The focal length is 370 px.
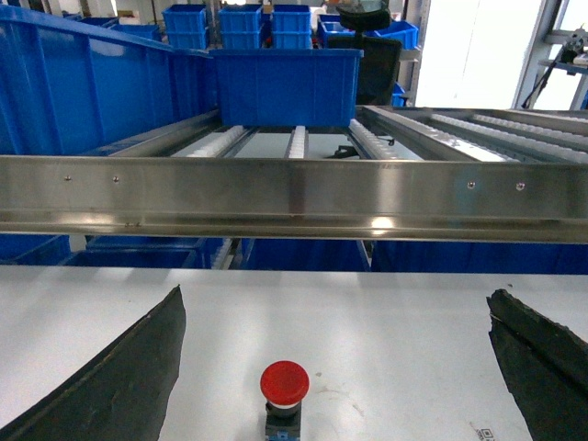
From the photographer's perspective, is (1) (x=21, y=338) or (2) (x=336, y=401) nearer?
(2) (x=336, y=401)

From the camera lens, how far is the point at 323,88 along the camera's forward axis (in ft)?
2.847

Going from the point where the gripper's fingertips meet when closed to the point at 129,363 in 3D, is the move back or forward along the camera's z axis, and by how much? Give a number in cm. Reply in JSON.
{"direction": "back", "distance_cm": 2.8}

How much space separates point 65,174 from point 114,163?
5.8 centimetres

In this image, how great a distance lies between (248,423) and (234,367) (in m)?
0.063

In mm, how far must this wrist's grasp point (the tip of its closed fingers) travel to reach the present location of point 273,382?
208

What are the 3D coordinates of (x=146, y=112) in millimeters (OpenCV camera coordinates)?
(-292, -217, 690)

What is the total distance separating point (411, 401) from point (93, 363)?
1.108 ft

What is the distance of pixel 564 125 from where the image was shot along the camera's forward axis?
940 millimetres

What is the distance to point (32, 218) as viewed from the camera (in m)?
0.433

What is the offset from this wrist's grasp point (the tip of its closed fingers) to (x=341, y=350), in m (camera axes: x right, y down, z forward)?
(0.033, 0.109, 0.298)

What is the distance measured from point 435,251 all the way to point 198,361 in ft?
1.870

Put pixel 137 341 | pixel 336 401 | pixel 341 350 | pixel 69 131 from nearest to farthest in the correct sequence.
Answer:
pixel 137 341 → pixel 336 401 → pixel 341 350 → pixel 69 131

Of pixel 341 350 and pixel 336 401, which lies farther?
pixel 341 350

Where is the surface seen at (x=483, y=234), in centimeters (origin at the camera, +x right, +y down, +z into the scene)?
(21.6, 0.8, 44.0)

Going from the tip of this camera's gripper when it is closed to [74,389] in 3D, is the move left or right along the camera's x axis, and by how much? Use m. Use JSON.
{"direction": "left", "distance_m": 0.050}

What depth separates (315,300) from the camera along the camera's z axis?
465mm

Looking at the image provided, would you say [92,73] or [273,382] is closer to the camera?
[273,382]

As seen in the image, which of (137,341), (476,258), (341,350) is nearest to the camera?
(137,341)

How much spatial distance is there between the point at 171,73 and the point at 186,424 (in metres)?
0.720

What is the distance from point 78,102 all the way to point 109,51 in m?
0.119

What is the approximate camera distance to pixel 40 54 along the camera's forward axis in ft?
1.367

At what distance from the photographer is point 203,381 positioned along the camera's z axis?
0.360 m

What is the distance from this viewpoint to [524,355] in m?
0.087

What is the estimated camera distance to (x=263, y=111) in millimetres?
888

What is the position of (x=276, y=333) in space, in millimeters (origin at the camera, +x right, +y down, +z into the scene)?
(-30, 119, 417)

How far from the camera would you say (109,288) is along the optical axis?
481 millimetres
